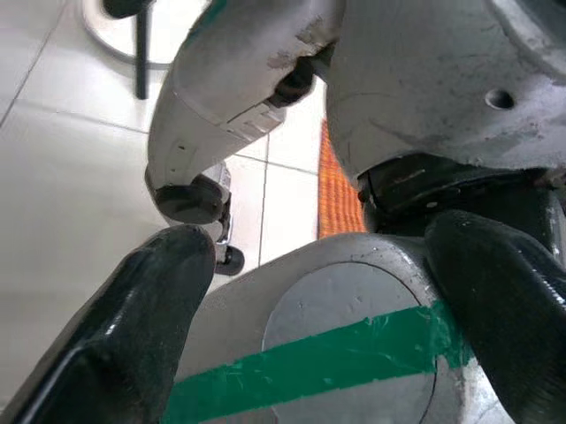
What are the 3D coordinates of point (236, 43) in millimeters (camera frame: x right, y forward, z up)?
(-34, 239, 110)

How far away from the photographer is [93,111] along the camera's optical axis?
76.6 cm

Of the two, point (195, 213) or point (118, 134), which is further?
point (118, 134)

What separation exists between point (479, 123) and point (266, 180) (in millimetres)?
745

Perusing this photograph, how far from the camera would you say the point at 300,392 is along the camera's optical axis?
3.78 inches

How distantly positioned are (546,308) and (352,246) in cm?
5.3

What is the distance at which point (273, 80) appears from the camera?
25.6cm

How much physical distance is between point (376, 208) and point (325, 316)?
0.223 ft

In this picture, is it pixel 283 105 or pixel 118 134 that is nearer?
pixel 283 105

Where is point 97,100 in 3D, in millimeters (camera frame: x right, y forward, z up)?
(-413, 781, 239)

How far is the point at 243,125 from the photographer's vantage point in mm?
306

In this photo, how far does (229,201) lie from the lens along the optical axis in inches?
21.13

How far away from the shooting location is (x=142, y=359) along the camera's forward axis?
65 mm

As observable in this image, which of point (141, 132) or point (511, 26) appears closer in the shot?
point (511, 26)

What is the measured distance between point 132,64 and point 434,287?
3.001ft

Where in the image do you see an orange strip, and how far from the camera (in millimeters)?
[335, 193], 868 millimeters

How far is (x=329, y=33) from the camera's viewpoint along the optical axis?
211mm

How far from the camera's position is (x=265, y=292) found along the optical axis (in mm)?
117
